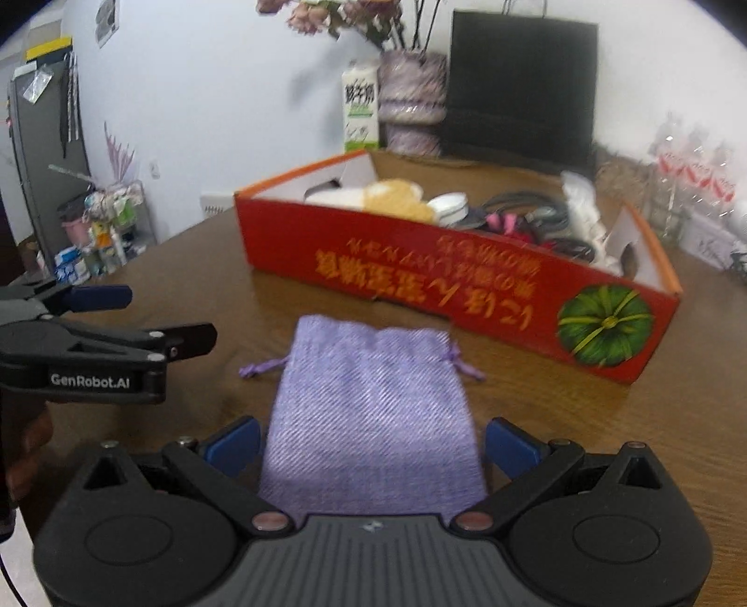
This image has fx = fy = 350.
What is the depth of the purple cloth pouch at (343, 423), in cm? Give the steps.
True size: about 9.8 cm
Edge pixels: (268, 435), (466, 406)
Size in the image = sqrt((466 - 268)^2 + (435 - 406)^2) = 200 px
Depth = focal length * true size / size in the image = 350 * 9.8 / 200 = 17.2 cm
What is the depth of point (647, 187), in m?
0.386
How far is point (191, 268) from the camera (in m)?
0.315
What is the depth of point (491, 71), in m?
0.417
